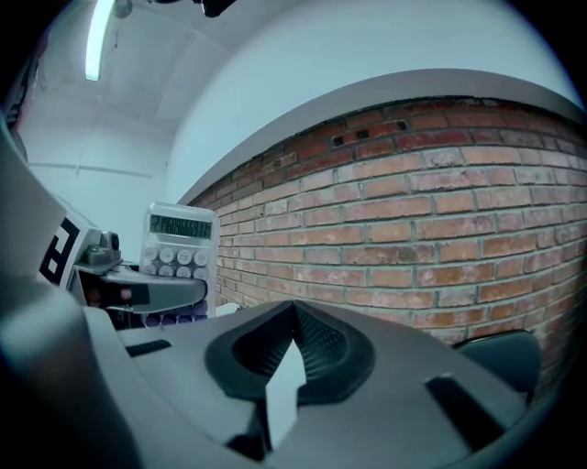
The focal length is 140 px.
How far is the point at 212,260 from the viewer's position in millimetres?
149

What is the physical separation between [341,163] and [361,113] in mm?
184

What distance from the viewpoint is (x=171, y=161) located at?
125.4cm

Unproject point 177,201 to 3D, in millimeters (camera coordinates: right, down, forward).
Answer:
(-938, -252, 906)

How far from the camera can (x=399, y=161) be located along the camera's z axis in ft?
0.919

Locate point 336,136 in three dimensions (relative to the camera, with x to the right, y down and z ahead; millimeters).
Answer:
(131, -300, 370)

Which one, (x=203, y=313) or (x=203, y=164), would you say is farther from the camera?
(x=203, y=164)

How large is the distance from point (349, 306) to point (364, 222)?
0.238m

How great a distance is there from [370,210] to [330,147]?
228mm

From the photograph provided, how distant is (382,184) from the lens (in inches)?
12.14

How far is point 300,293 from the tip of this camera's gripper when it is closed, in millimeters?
366

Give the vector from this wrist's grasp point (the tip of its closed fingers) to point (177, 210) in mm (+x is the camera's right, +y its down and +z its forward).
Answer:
(-124, -78, 21)

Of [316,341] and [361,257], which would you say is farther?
[361,257]

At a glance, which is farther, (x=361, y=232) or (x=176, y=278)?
(x=361, y=232)

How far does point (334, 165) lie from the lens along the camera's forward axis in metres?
0.379

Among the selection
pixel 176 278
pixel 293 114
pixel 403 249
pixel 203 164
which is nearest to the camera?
pixel 176 278

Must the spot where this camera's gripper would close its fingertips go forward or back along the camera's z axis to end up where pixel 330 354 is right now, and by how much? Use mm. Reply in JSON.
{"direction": "back", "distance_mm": 44}

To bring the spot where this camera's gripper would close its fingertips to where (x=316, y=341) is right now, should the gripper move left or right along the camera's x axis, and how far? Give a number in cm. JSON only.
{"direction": "right", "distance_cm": 2.2}

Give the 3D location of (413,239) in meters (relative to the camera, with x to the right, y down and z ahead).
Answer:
(0.283, 0.017, 0.269)

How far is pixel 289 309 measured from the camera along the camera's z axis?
0.097 m

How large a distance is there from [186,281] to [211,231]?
0.063m

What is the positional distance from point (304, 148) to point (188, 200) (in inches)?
39.07

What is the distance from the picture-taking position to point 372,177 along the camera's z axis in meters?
0.321

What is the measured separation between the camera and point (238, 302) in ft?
2.089

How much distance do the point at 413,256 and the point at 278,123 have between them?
508 mm

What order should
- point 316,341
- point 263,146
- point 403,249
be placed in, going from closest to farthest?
1. point 316,341
2. point 403,249
3. point 263,146

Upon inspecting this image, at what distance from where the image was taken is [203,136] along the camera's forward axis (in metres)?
0.649
